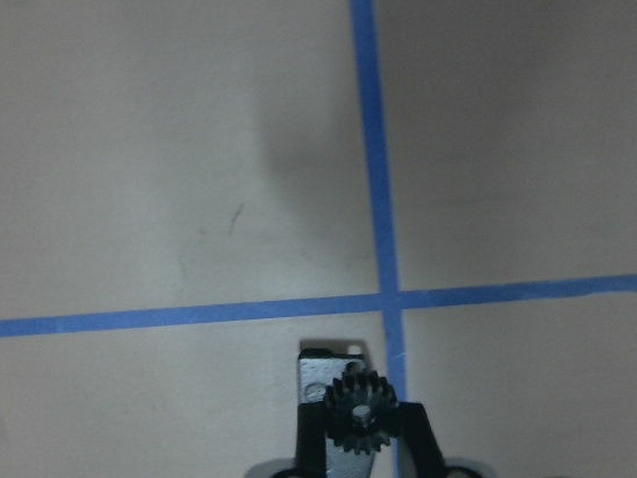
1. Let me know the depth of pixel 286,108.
About 9.4 inches.
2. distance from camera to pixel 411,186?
About 9.8 inches.
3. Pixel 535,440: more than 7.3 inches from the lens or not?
Yep.
